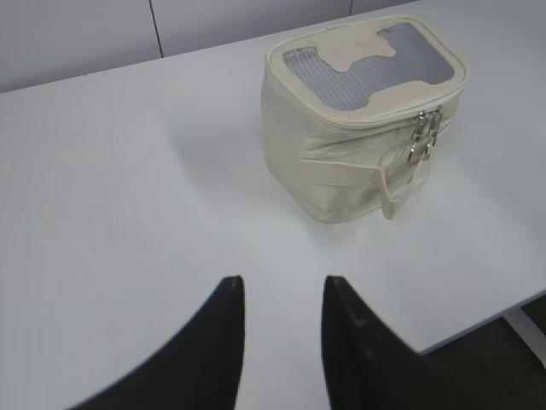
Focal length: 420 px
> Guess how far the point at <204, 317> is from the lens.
9.2 cm.
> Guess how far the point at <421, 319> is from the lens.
37.7 cm.
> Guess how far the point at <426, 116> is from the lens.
36.7 cm.
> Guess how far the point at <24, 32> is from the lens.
59.0 cm.
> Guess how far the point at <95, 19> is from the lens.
62.0 cm.
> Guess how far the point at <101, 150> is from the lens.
52.8 cm.
